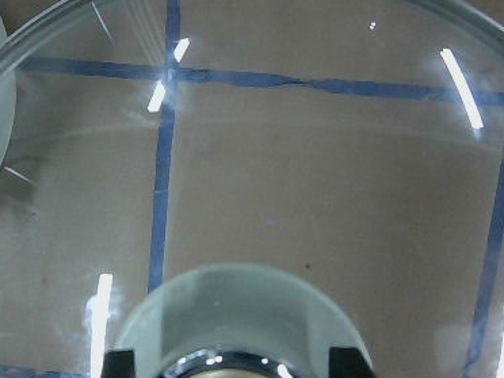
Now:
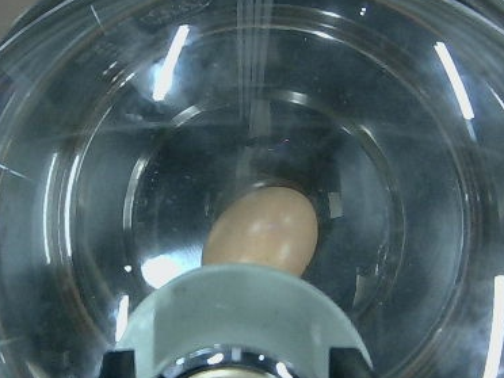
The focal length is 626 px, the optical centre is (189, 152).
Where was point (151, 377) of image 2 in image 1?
moved
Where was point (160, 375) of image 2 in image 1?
moved
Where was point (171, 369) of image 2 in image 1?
moved
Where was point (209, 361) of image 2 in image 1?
moved
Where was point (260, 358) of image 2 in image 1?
moved
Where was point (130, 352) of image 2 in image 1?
moved
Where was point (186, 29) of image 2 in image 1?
out of view
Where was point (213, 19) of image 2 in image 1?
out of view
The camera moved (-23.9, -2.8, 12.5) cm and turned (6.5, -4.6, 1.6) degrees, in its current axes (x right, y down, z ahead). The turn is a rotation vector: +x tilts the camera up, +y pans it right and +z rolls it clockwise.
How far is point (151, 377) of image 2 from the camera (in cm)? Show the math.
In image 1: it moved, so can't triangulate
Estimated depth ≈ 14.9 cm
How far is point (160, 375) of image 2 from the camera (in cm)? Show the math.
In image 1: it moved, so can't triangulate
Estimated depth ≈ 14.6 cm
